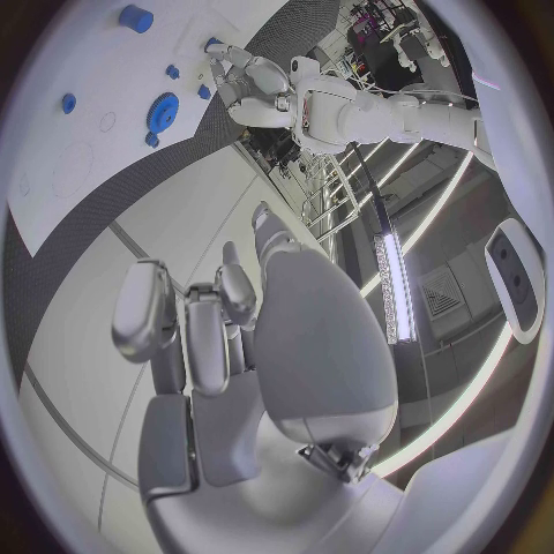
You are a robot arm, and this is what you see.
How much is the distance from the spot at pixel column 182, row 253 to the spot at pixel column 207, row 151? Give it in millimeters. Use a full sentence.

The distance of the spot at pixel column 182, row 253 from the spot at pixel column 207, row 151 is about 728 millimeters.

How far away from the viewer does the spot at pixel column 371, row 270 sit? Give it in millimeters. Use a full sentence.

The spot at pixel column 371, row 270 sits 2450 millimeters from the camera.

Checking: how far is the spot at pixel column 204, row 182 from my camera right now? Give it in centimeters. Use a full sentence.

The estimated depth of the spot at pixel column 204, row 182 from the camera is 105 centimeters.

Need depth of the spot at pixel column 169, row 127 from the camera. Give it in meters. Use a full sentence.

The estimated depth of the spot at pixel column 169, row 127 from the camera is 0.22 meters.

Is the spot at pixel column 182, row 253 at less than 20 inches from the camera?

No

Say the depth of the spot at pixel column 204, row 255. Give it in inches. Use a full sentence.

The estimated depth of the spot at pixel column 204, row 255 from the camera is 46 inches.

